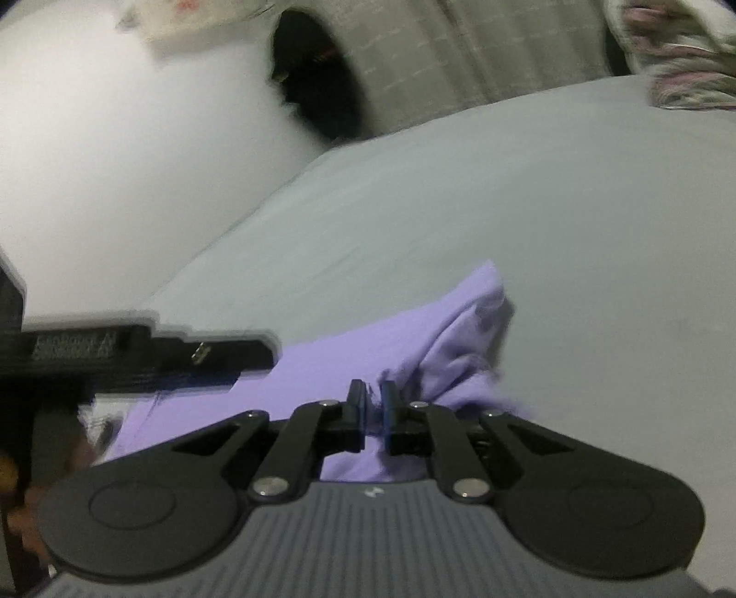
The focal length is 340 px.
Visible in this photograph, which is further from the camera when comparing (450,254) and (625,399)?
(450,254)

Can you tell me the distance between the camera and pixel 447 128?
84.7 centimetres

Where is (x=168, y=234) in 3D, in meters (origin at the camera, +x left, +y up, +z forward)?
(1.103, 0.394, 1.607)

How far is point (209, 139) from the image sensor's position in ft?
5.72

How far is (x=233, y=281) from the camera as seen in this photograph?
58.8cm

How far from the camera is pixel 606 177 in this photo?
0.951 feet

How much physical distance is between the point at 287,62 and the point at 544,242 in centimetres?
239.2

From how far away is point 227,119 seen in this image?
1.81 m

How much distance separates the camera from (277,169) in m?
2.09

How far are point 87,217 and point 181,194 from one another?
1.863 feet

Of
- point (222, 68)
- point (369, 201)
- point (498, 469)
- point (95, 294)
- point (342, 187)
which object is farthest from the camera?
point (222, 68)

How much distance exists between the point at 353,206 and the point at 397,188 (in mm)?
86

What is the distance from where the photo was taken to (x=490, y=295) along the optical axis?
0.668ft

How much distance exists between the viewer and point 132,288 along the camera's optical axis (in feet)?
4.83

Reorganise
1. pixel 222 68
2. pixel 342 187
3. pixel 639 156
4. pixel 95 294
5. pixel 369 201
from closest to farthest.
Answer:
pixel 639 156 < pixel 369 201 < pixel 342 187 < pixel 95 294 < pixel 222 68

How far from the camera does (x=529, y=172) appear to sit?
38.1cm

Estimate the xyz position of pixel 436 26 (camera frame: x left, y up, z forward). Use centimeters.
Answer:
(-41.4, 174.9, 158.3)

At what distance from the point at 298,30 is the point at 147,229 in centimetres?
168.1

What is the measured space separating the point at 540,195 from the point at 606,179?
83 mm

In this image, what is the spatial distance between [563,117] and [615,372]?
0.62 meters

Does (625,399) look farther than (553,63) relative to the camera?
No

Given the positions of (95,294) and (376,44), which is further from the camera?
(376,44)

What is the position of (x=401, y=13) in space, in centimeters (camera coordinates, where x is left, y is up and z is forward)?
(-20.1, 189.2, 159.7)
